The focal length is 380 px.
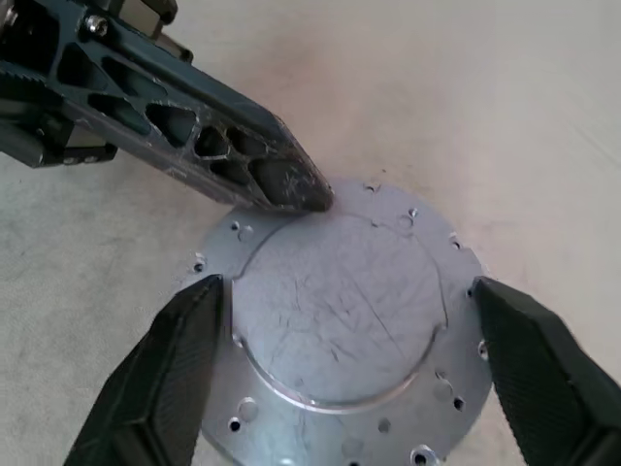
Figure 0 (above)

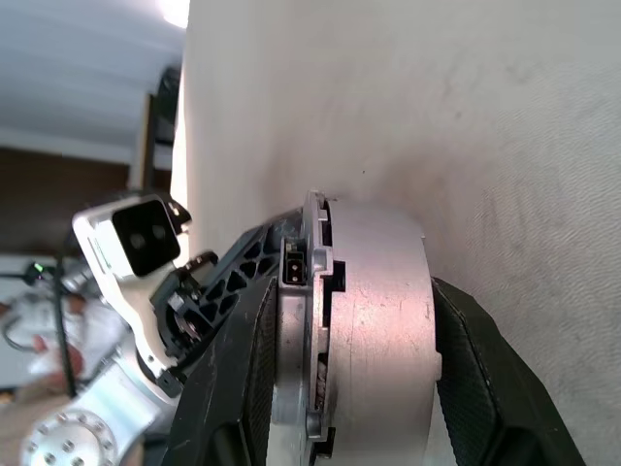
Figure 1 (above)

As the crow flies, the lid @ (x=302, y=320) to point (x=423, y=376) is 3 centimetres.
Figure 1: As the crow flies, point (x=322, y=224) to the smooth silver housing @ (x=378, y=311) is 3 centimetres.
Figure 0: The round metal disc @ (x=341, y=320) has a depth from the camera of 10 centimetres.
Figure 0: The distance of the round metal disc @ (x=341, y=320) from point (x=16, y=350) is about 11 centimetres.
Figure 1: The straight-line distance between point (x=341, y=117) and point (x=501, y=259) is 11 centimetres.
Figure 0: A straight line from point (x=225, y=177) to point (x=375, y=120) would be 11 centimetres long.
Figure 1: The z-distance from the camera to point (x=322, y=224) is 10 centimetres.
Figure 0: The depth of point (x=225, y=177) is 10 centimetres.
